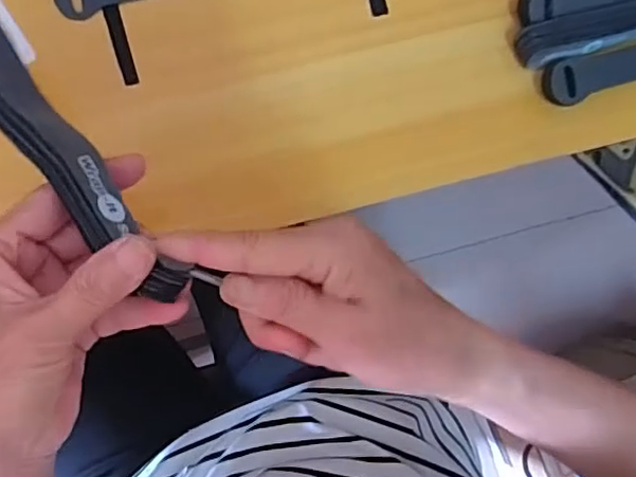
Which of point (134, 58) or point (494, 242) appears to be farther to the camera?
point (494, 242)

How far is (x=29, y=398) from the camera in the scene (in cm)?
21.8

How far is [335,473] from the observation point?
0.41m

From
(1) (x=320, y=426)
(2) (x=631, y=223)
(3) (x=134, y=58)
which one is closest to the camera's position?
(3) (x=134, y=58)

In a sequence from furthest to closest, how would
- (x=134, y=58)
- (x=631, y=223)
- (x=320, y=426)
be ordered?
(x=631, y=223) > (x=320, y=426) > (x=134, y=58)

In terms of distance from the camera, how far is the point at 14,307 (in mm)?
229

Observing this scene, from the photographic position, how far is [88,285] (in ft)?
0.74

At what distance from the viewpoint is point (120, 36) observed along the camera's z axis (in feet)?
1.25

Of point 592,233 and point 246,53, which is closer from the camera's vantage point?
point 246,53

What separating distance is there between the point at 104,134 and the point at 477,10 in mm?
250

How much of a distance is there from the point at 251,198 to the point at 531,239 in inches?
29.95

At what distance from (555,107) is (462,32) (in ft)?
0.25

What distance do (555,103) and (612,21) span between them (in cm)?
5.9

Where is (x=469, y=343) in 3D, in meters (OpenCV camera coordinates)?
(0.060, 0.043, 0.255)

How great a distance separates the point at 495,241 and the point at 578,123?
2.087 ft

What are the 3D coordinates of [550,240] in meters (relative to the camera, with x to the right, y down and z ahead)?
(0.363, 0.007, 1.032)

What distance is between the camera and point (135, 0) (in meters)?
0.38

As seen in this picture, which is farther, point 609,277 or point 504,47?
point 609,277

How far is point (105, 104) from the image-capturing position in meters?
0.38

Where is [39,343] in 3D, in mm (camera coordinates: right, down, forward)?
(-101, 38, 216)

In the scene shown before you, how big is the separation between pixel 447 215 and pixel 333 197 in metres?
0.66

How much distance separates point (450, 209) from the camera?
3.387 ft

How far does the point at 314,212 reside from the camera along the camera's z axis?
1.297 ft
